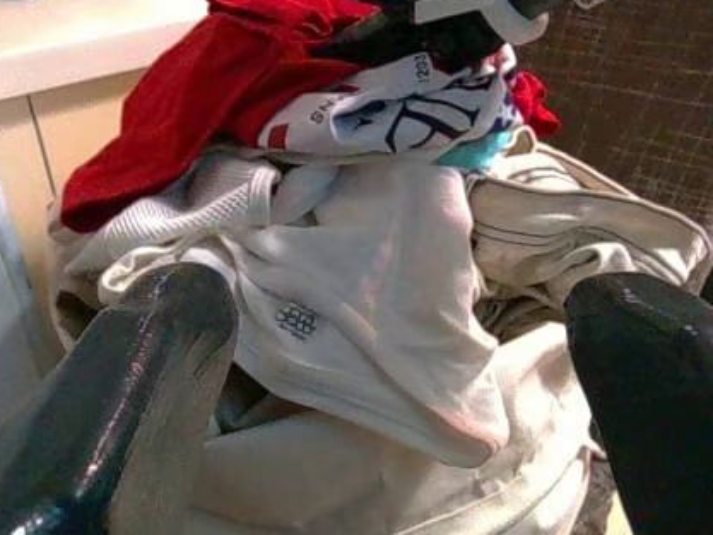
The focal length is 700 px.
### depth of the spot at pixel column 612, row 397
Answer in a sentence.
It's about 3.5 inches away.

### Looking at this photo, what's the depth of the clothes at column 365, row 286? Answer in a sentence.
I'd estimate 10.9 inches.

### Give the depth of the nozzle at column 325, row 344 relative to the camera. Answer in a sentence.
I can't see the nozzle here.

